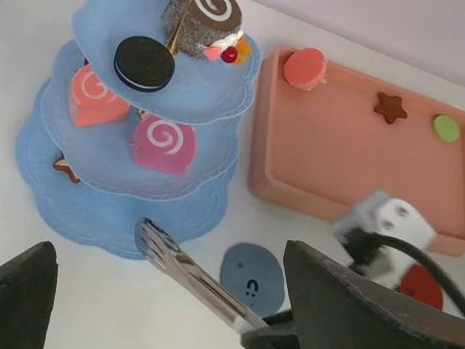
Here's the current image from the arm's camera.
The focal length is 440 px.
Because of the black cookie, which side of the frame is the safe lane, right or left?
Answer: right
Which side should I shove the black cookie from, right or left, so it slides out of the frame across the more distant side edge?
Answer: left
